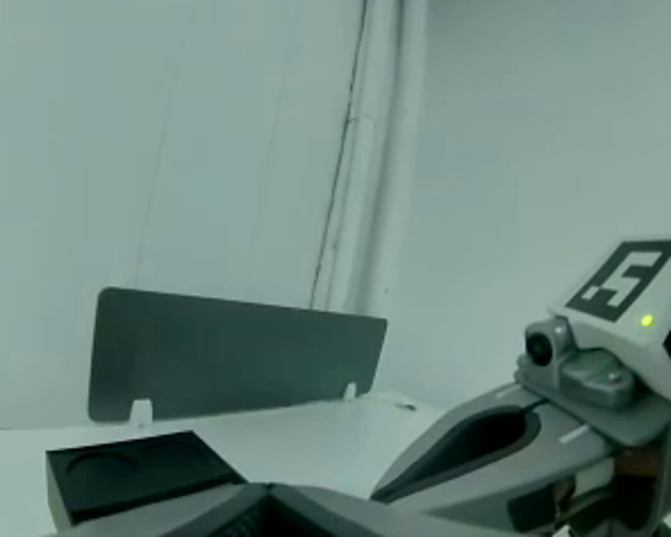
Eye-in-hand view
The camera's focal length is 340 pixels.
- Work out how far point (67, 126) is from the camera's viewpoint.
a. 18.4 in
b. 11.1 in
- a
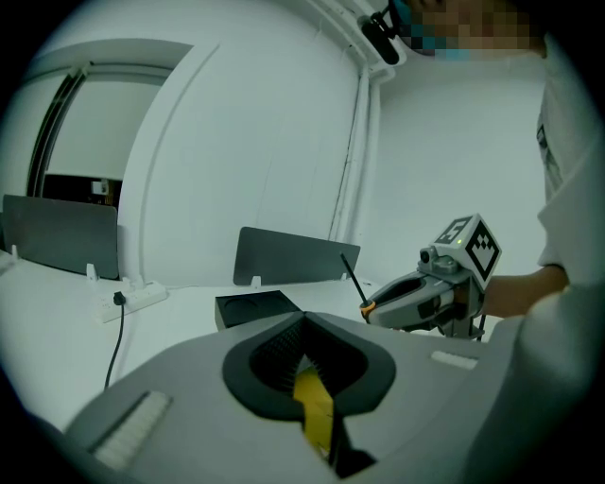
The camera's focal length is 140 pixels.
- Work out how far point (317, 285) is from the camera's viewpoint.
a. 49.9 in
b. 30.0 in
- b
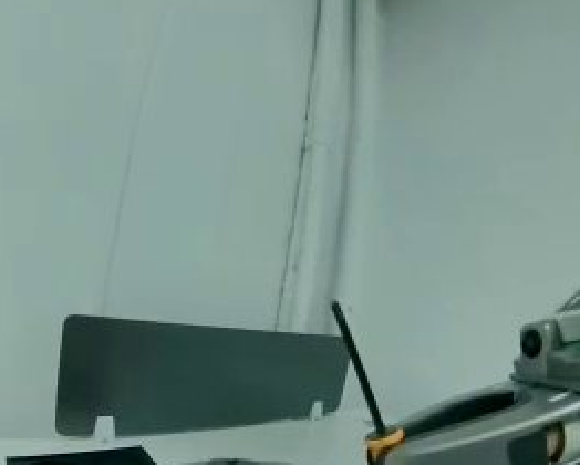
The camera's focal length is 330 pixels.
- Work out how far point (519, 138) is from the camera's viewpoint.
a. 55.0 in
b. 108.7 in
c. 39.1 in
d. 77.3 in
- c
